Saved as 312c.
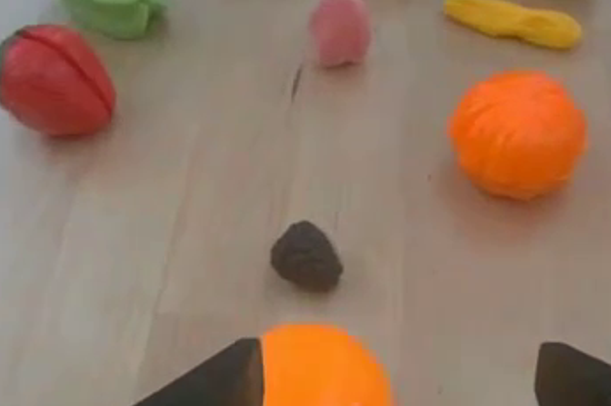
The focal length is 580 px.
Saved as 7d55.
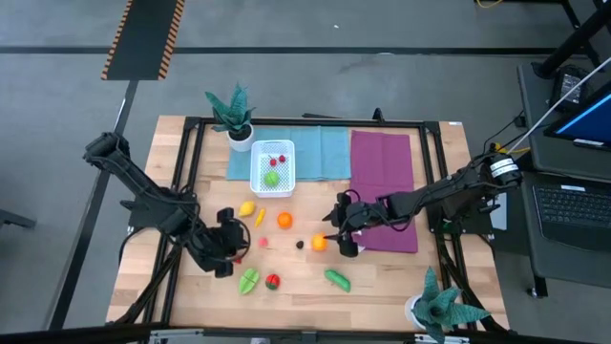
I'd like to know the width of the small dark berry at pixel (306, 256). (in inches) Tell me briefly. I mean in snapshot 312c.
1.1 inches, roughly.

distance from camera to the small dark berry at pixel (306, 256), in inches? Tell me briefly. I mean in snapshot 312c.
About 8.2 inches from the camera.

